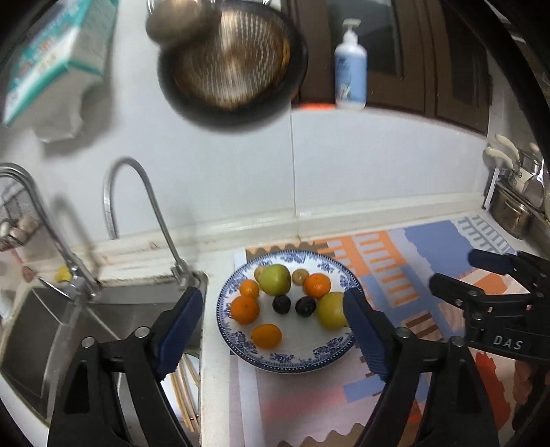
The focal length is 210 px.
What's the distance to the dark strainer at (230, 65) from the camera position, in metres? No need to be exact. 0.21 metres
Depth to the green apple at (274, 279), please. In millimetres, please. 290 millimetres
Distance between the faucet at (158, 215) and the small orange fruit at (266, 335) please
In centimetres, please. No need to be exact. 22 centimetres
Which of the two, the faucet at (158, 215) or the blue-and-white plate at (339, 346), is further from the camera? the faucet
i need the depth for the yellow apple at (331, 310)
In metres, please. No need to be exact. 0.24 metres
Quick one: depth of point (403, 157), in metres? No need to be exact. 0.36 metres
